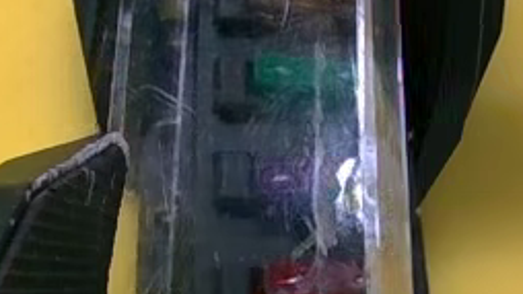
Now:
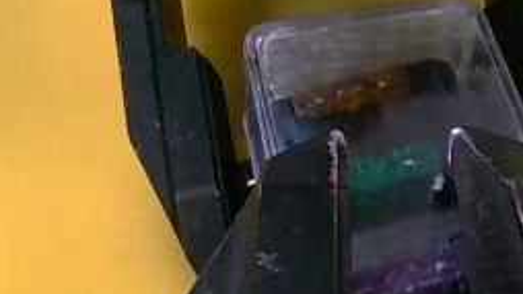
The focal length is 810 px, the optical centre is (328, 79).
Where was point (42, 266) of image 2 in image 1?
out of view
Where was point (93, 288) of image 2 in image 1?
out of view
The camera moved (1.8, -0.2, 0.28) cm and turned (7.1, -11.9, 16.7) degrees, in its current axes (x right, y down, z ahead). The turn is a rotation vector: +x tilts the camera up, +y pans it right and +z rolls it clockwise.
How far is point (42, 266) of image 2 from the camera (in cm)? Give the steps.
Same point in image 1: out of view, so can't triangulate
Depth ≈ 14.7 cm
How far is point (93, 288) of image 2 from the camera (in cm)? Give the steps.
Same point in image 1: out of view, so can't triangulate
Depth ≈ 14.5 cm
